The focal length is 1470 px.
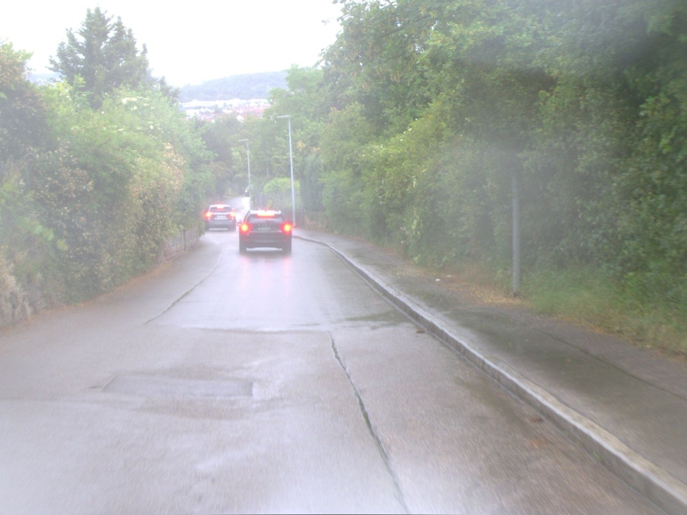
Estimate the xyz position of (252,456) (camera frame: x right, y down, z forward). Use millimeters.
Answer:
(-558, 1212, 9010)

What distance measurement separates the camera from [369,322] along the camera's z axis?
19718 millimetres

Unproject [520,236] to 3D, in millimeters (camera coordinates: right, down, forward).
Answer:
(2902, -348, 24158)

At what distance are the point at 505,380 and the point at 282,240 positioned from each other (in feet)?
117

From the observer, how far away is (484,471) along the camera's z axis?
866cm

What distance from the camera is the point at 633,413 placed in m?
9.75

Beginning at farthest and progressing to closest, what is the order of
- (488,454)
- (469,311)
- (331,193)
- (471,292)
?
(331,193), (471,292), (469,311), (488,454)

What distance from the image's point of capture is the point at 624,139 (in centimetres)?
1539

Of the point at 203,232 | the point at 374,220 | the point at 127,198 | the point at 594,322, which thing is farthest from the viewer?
the point at 374,220

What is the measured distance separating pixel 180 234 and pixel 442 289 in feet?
62.5

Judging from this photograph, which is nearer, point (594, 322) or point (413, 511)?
point (413, 511)

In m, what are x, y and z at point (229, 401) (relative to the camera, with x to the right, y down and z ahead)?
(-0.90, 1.13, 11.59)

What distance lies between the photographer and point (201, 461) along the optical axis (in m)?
8.84

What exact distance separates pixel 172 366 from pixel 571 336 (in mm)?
4355

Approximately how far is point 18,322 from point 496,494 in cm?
1128

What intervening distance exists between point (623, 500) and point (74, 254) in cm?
1655

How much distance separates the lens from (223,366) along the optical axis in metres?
14.1

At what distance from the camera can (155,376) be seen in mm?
12486

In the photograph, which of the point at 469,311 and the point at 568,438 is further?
the point at 469,311

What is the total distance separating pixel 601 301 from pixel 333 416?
6.97 m

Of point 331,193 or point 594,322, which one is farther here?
point 331,193

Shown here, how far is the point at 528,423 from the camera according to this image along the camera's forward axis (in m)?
10.6

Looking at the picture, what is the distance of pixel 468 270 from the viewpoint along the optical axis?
2846cm
